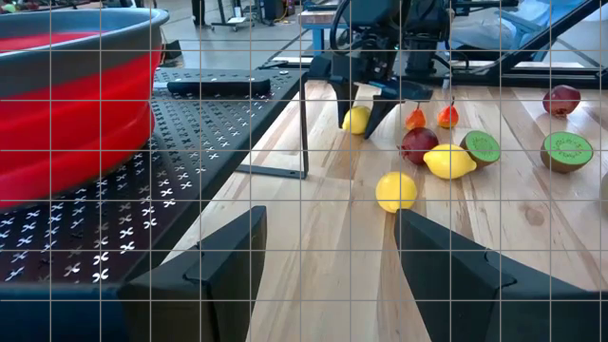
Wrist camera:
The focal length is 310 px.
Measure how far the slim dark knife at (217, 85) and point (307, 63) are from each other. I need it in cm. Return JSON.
{"result_cm": 52.0}
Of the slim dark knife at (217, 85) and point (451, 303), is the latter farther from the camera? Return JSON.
{"result": false}
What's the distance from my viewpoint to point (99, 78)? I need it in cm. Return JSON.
{"result_cm": 14.7}
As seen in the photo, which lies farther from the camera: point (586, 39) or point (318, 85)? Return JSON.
{"result": "point (586, 39)"}
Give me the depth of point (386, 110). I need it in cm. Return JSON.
{"result_cm": 45.5}
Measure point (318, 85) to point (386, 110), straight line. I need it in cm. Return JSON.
{"result_cm": 27.5}
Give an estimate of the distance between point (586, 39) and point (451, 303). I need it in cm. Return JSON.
{"result_cm": 493.3}
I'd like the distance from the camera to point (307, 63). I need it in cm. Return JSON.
{"result_cm": 77.1}
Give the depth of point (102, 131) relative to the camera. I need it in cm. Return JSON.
{"result_cm": 16.8}
